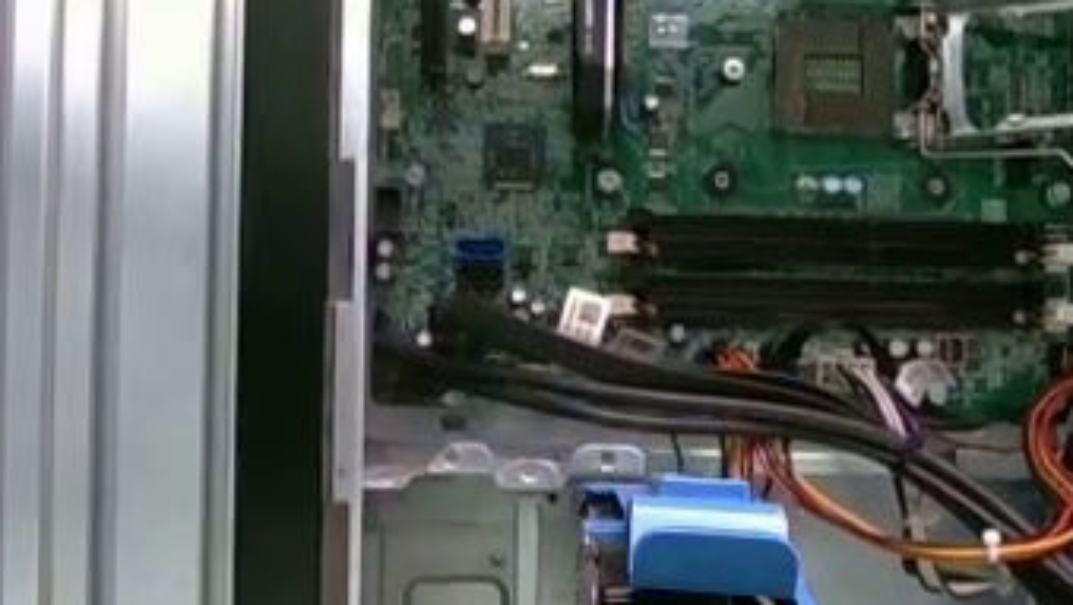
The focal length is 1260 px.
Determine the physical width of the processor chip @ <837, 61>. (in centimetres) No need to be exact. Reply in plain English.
Around 4 cm across.

